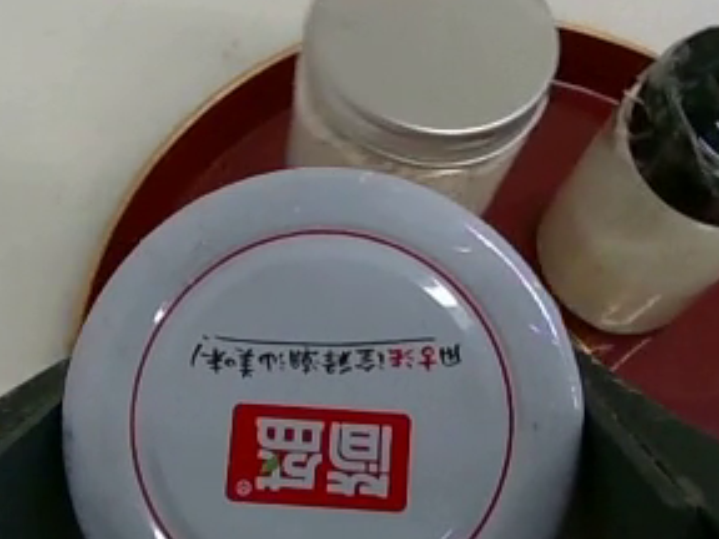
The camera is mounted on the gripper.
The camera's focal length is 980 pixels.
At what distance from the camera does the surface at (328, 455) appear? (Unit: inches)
4 in or so.
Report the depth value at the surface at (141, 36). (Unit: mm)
Roughly 389 mm from the viewpoint.
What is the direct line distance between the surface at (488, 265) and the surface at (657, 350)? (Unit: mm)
268 mm or so.
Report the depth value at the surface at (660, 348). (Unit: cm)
It's 36 cm away.
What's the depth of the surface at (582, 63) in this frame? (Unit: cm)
40 cm, roughly.
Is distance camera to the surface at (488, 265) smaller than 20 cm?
Yes
